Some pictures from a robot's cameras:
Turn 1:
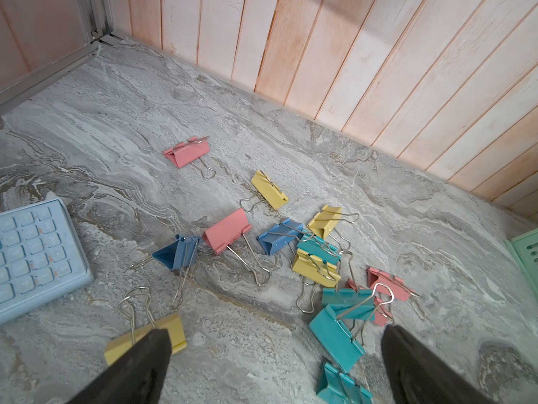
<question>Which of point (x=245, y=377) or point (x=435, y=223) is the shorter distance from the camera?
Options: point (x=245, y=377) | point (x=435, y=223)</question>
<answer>point (x=245, y=377)</answer>
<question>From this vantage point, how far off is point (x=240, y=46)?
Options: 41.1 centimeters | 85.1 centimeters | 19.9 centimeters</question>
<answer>41.1 centimeters</answer>
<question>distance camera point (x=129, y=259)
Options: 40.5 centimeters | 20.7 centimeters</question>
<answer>20.7 centimeters</answer>
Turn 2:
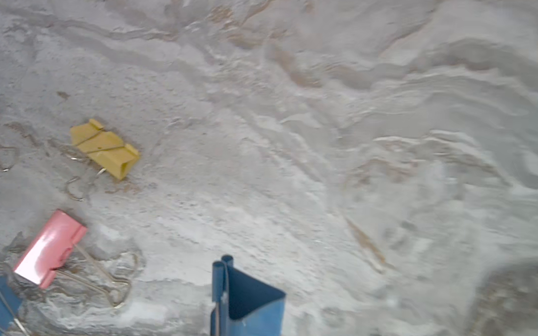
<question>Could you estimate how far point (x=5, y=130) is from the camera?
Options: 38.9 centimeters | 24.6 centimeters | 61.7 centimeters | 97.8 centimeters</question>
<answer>24.6 centimeters</answer>
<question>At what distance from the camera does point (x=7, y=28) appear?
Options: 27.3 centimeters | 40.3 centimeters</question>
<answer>27.3 centimeters</answer>
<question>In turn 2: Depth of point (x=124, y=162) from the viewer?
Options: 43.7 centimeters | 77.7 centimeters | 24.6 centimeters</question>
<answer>24.6 centimeters</answer>
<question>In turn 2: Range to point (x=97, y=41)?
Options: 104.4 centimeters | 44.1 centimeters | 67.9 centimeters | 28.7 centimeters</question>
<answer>28.7 centimeters</answer>
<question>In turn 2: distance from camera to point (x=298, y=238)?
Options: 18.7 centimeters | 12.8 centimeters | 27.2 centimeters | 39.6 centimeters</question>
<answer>27.2 centimeters</answer>
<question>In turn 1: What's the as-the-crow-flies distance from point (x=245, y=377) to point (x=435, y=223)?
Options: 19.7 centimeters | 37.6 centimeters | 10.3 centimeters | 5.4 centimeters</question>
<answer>37.6 centimeters</answer>
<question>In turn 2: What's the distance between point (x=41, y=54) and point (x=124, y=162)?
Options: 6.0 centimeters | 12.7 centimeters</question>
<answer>12.7 centimeters</answer>
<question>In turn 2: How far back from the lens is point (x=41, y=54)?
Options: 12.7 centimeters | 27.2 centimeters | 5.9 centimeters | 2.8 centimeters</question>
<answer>27.2 centimeters</answer>
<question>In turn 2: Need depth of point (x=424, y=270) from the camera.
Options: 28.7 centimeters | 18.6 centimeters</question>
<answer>28.7 centimeters</answer>
